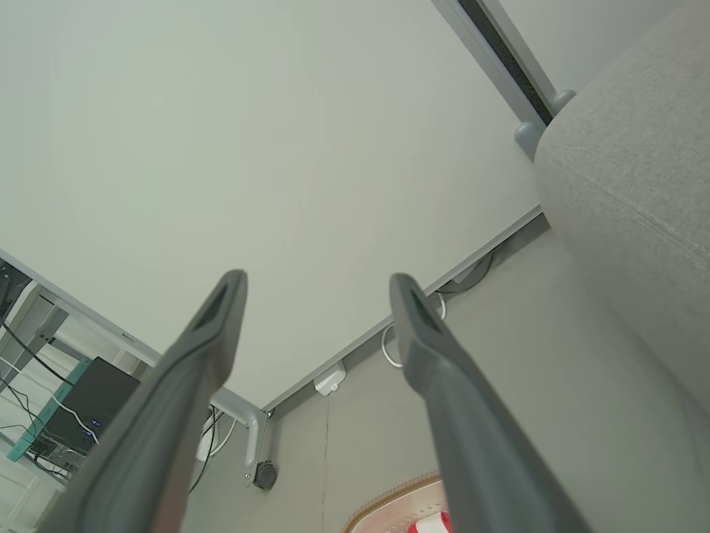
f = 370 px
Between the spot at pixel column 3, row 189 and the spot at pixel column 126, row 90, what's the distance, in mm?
About 361 mm.

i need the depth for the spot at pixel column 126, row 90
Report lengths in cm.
About 59.0 cm.

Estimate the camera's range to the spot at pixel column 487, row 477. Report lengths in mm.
About 59 mm.

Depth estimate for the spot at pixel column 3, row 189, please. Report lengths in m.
About 0.657 m.

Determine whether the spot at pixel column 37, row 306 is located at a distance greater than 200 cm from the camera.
No.

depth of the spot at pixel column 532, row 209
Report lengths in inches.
About 29.9 in.

